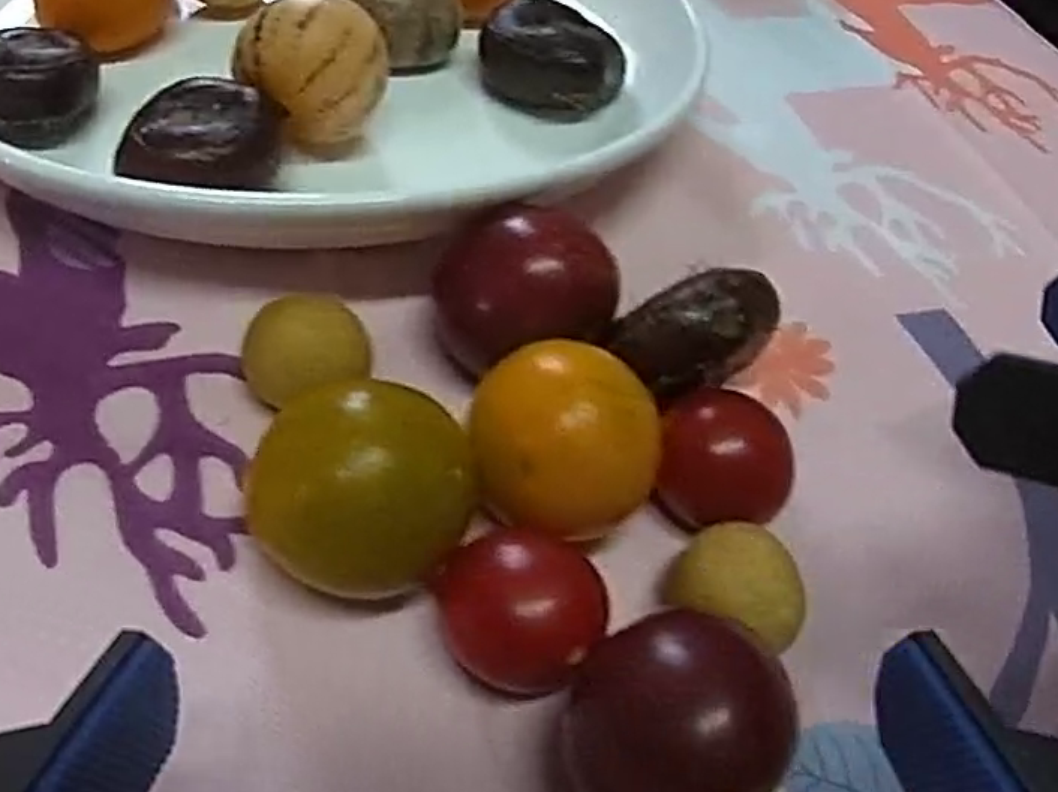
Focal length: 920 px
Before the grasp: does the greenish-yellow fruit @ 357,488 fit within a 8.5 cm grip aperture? yes
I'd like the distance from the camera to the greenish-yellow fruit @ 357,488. Maybe 5.8 in.
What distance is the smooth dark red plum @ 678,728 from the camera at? It's 5.0 in away.
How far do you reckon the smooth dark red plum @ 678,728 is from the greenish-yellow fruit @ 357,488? Best guess: 2.5 in.
